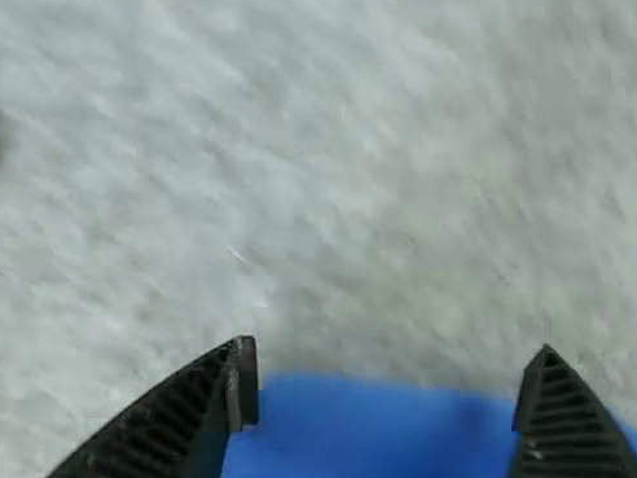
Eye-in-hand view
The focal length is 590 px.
Find the distance between the surface at (134, 42) and the camera.
12.7 cm

Along the viewing direction, how far away is the surface at (321, 11)?
13.4 cm

From the viewpoint of this shot, is the surface at (17, 425) under 30 cm away? Yes or no?
Yes

